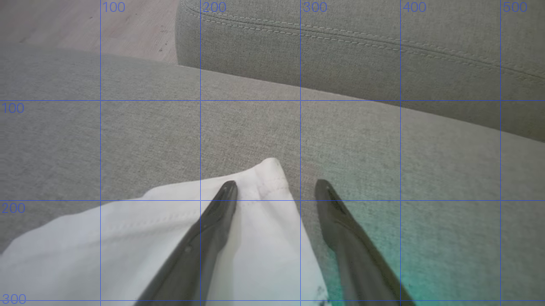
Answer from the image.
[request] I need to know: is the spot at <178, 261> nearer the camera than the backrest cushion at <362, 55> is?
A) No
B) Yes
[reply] B
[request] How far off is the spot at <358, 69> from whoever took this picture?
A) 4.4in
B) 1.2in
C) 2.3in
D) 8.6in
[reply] D
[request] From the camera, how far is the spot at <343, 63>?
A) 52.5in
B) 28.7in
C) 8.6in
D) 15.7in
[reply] C
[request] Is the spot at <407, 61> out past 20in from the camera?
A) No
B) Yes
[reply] A
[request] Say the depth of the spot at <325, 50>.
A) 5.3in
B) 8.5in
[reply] B
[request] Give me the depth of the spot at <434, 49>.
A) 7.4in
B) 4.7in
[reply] A
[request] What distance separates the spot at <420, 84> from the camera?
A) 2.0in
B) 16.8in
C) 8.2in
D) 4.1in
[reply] C
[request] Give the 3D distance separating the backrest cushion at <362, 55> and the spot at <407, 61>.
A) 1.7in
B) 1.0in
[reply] A
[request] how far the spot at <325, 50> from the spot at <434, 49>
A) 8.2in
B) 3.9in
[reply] B
